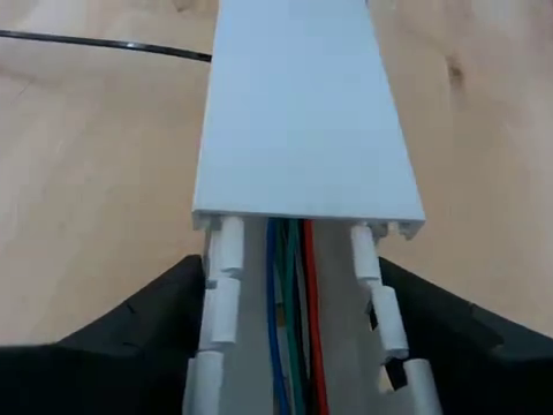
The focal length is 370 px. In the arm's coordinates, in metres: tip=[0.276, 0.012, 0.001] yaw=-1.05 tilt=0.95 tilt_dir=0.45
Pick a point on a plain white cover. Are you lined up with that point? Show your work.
Plain white cover: pixel (304, 157)
Spot straight below the gripper: (287, 275)
Error right in the picture ≈ 0.000 m
Error up in the picture ≈ 0.021 m
Picture right, in the arm's axes = (cos(yaw), sin(yaw)) = (cos(-1.05), sin(-1.05)) = (0.498, -0.867)
Picture up, in the arm's axes = (-sin(yaw), cos(yaw)) = (0.867, 0.498)
Move = error right * picture right + error up * picture up = 0.000 * (0.498, -0.867) + 0.021 * (0.867, 0.498) = (0.018, 0.010) m
Target = tip + move = (0.276, 0.012) + (0.018, 0.010) = (0.294, 0.022) m
Distance to move = sqrt(0.018^2 + 0.010^2) = 0.021 m
Lined up (within 0.02 m)? 0.021 >= 0.02, so no
